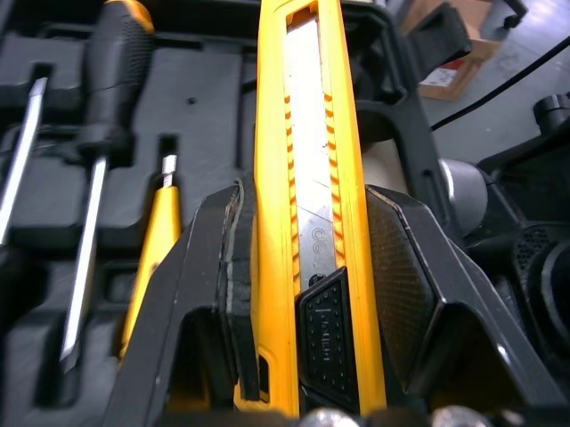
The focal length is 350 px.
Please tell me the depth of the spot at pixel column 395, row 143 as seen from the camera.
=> That's 16.0 centimetres.
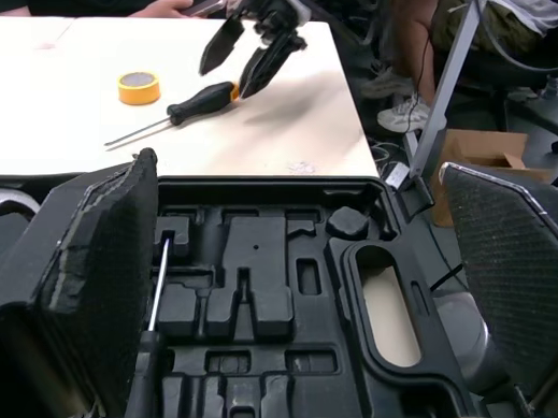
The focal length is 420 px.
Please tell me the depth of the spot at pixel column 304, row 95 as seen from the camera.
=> That's 50.9 centimetres.
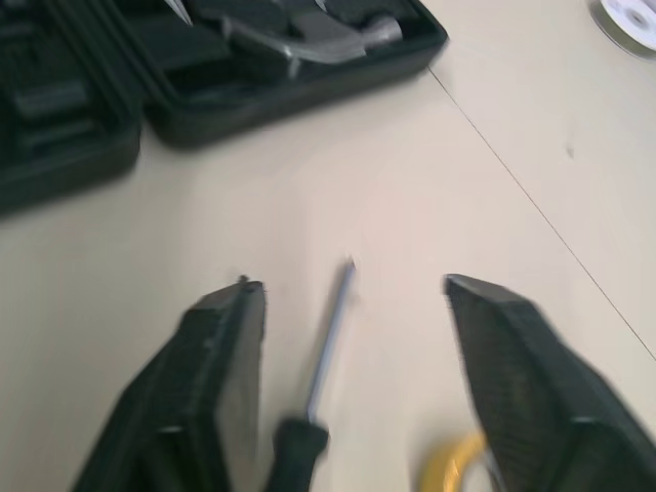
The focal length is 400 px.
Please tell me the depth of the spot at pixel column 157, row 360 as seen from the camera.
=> That's 6.6 centimetres.
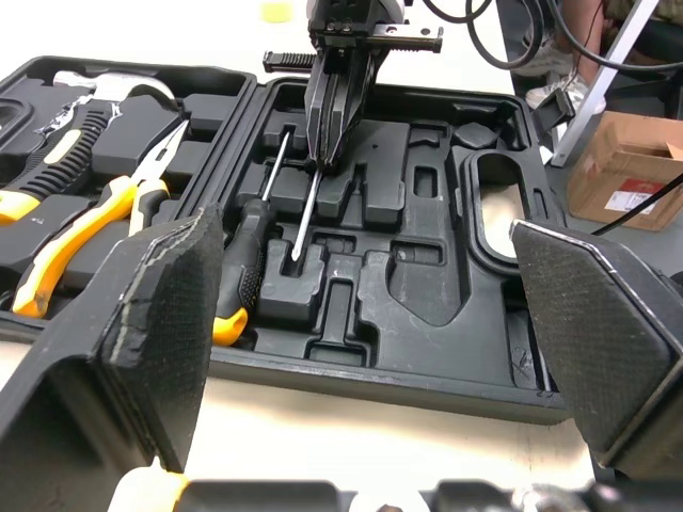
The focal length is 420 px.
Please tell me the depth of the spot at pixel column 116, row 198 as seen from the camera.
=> That's 23.1 centimetres.
